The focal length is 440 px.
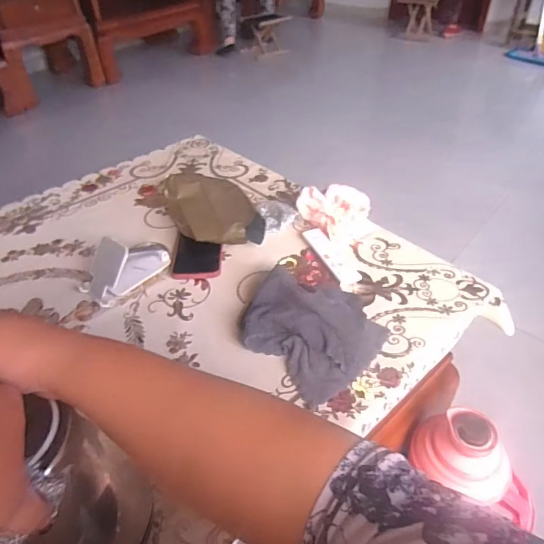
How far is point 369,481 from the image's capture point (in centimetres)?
26.2

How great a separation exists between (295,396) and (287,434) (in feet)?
0.853

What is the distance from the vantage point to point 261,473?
27.9 cm

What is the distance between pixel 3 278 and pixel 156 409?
55.3cm

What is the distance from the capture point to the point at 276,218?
2.645 feet

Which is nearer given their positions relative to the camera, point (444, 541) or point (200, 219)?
point (444, 541)

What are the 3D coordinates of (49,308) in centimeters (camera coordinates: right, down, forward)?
(-33.2, 5.5, 66.1)

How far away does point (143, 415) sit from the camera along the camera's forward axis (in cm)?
29.8

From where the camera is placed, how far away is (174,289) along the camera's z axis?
0.686m

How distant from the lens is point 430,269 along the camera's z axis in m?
0.714

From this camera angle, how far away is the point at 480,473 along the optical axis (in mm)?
637

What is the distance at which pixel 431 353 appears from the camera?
1.963 ft

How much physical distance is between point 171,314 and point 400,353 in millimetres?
327

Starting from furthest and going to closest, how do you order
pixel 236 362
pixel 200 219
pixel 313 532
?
pixel 200 219 > pixel 236 362 > pixel 313 532

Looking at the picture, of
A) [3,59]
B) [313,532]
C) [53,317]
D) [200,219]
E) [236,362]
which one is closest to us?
[313,532]

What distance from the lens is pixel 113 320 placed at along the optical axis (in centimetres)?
64.2

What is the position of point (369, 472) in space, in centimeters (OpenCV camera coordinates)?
(5.9, 12.1, 26.7)

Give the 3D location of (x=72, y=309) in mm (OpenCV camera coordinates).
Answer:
(-296, 56, 658)

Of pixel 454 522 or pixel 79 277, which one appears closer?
pixel 454 522

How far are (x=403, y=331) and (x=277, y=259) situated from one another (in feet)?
0.769

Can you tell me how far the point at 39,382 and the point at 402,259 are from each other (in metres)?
0.575

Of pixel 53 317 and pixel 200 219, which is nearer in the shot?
pixel 53 317

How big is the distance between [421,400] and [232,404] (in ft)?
1.883
